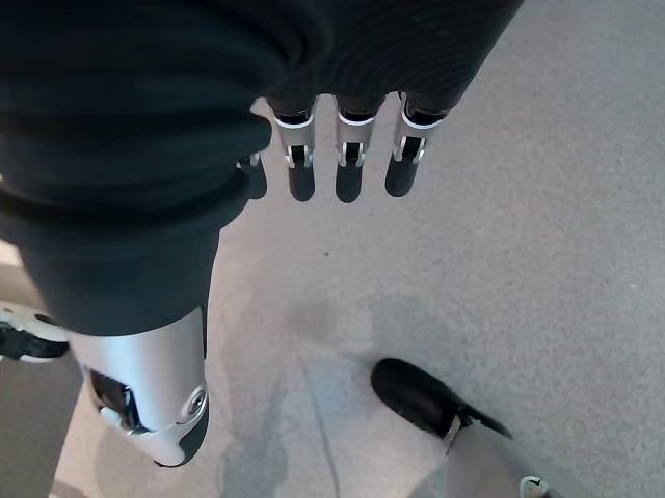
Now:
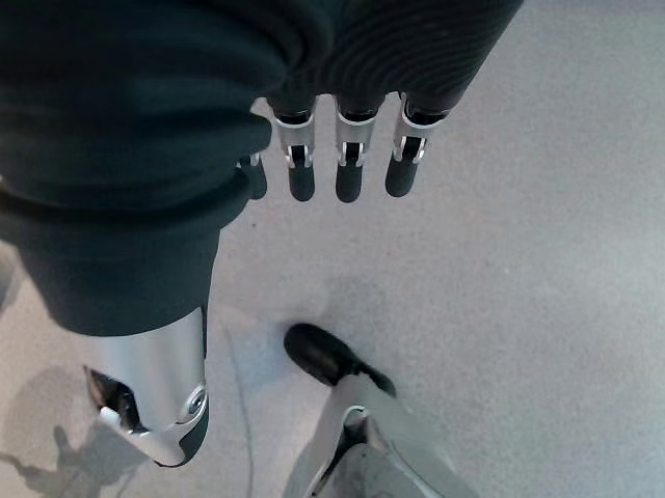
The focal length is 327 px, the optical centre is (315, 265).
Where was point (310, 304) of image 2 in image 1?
[395, 336]
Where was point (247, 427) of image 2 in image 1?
[337, 480]
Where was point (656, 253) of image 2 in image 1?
out of view
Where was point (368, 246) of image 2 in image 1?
[455, 268]
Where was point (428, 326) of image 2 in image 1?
[542, 357]
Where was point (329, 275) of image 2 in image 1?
[414, 303]
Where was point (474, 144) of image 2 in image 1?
[567, 147]
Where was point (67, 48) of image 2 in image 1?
on the gripper
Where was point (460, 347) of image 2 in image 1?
[588, 382]
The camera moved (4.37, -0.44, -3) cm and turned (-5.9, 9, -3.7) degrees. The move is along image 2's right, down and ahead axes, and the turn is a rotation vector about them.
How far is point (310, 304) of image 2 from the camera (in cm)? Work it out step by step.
In image 1: (395, 336)
Lens distortion: small
With the camera's turn undone = (395, 336) rotated by (5.9, -9, 3.7) degrees = (338, 303)
Disparity in x = 338 − 310 = 28 px
Pixels from centre = 338 − 315 = 23 px
Depth = (focal length × move right − pixels from centre × move ahead) ÷ disparity = (327 × 4.37 − 23 × (-3)) ÷ 28 = (1428.99 − (-69)) ÷ 28 = 1497.99 ÷ 28 = 53.5 cm
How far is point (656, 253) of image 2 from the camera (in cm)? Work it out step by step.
In image 1: out of view, so can't triangulate
Estimated depth ≈ 53.7 cm
